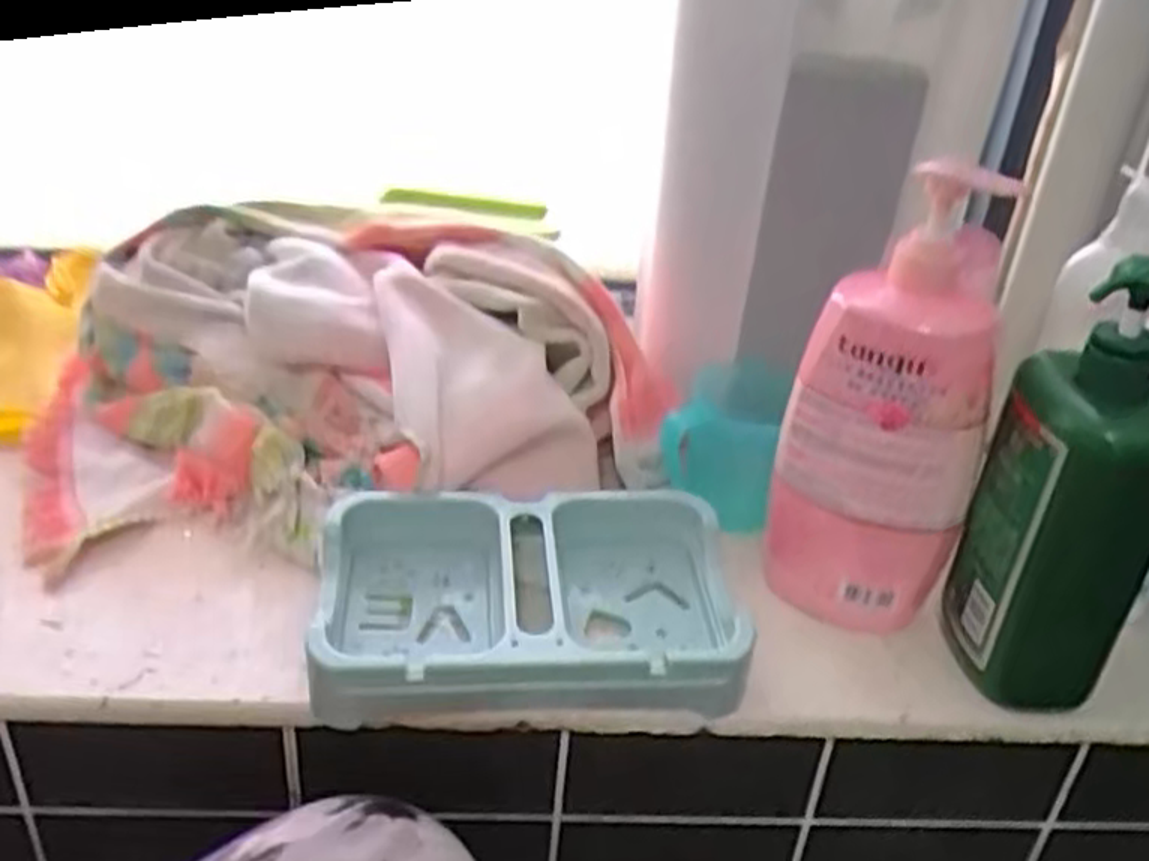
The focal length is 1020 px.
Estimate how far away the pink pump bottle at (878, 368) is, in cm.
58.5
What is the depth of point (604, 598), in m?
0.57
